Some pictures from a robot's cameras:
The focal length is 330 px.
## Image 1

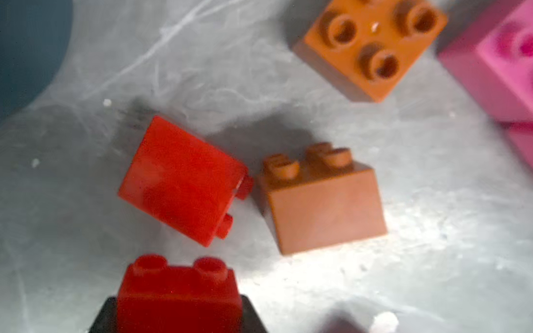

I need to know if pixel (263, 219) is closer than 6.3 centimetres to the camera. no
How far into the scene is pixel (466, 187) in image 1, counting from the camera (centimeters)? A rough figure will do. 15 centimetres
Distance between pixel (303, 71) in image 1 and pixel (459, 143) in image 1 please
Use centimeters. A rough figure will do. 6 centimetres
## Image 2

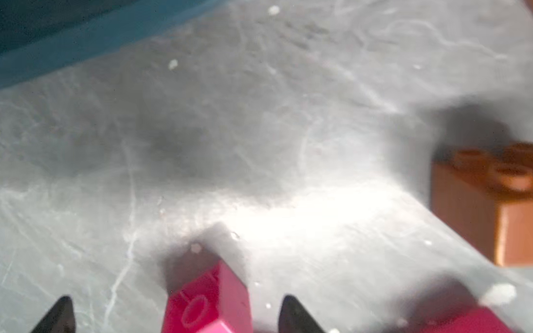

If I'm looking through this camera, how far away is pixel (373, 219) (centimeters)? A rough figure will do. 15 centimetres
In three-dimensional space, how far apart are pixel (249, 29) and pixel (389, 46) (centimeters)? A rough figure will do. 5 centimetres
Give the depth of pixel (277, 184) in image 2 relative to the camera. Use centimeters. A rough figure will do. 14 centimetres
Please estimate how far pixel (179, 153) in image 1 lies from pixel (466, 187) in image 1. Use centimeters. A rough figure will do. 11 centimetres
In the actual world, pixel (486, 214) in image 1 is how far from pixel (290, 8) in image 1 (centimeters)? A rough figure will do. 10 centimetres
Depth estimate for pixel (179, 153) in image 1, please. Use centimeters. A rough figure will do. 11 centimetres
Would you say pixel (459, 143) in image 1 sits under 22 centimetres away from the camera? yes
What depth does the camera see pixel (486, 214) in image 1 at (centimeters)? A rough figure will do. 15 centimetres
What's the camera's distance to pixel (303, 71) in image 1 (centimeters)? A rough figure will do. 13 centimetres
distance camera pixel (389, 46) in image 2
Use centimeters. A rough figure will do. 12 centimetres
